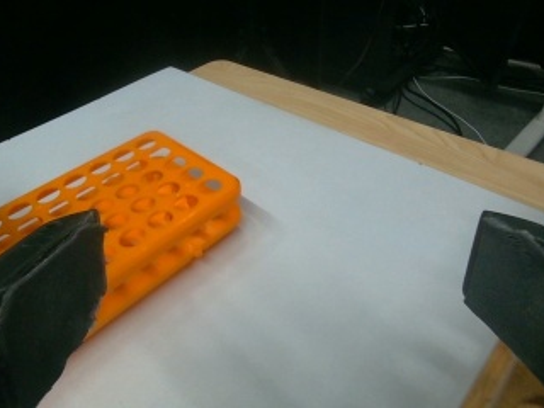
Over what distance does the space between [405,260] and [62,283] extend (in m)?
0.250

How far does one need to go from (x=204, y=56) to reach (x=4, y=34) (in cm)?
70.6

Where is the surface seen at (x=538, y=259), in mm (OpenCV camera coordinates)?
(49, 10, 71)

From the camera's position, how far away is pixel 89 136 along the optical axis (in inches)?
16.65

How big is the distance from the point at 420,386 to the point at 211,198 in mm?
172

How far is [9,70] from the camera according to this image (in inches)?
32.69

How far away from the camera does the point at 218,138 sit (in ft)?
1.326

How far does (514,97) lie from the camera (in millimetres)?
1640

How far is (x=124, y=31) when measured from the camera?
106.9 cm

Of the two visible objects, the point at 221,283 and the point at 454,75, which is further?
the point at 454,75

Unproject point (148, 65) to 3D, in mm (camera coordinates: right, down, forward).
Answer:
(-406, -456, 1185)

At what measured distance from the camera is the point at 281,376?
21.7 cm

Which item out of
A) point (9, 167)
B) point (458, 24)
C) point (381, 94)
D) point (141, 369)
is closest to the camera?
point (141, 369)

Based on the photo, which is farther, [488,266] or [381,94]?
[381,94]

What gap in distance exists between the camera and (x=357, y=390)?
0.691ft

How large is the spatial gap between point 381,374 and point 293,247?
0.351 feet

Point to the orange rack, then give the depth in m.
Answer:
(141, 204), 0.263 m

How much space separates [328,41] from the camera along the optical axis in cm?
145.2
